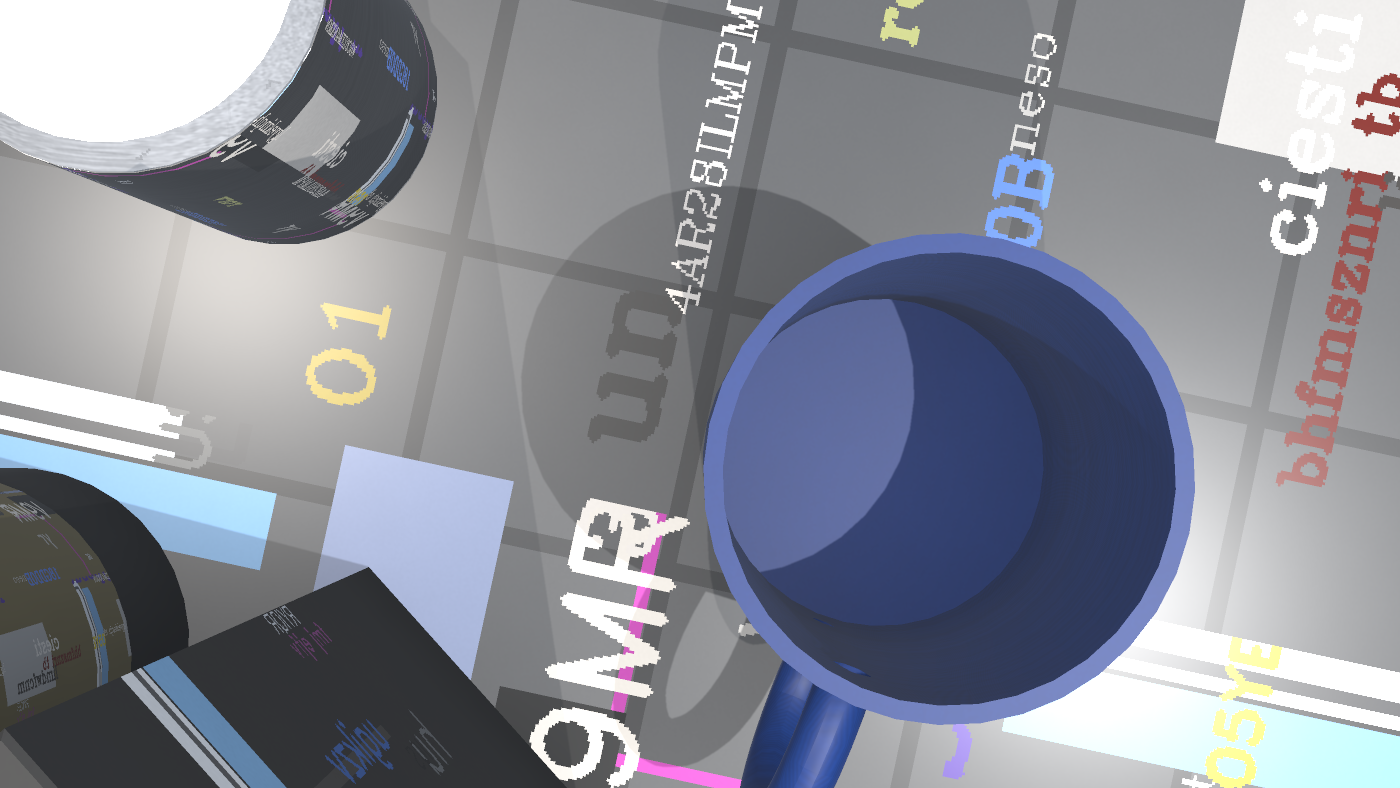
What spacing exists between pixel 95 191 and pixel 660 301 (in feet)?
0.412

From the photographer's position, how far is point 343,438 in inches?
15.51

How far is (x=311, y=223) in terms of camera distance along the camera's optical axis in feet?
1.201

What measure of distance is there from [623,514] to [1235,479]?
0.133 m

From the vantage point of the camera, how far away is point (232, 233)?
0.374m

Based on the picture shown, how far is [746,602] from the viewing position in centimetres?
28.1

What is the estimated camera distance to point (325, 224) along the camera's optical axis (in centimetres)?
37.3

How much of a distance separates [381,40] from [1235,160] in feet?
0.618

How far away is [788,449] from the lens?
1.279 feet

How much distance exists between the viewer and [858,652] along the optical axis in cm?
33.4

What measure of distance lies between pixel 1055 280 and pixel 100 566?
7.59 inches

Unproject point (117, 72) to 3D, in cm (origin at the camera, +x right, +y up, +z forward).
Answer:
(-8.8, 4.8, 27.3)

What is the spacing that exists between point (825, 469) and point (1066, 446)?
0.176ft

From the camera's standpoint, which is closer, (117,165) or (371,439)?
(117,165)

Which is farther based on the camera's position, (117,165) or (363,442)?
(363,442)

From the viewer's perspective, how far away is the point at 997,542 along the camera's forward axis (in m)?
0.389

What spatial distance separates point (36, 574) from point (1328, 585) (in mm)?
265

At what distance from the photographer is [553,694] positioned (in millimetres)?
393

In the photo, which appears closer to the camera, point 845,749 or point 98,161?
point 98,161

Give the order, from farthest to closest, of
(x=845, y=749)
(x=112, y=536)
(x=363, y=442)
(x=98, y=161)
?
(x=363, y=442) > (x=112, y=536) > (x=845, y=749) > (x=98, y=161)

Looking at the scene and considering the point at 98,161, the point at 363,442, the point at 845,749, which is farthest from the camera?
the point at 363,442

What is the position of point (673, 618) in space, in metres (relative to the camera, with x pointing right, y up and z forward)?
(-0.006, -0.049, 0.393)

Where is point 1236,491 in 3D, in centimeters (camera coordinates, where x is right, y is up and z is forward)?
(11.7, -2.1, 39.4)
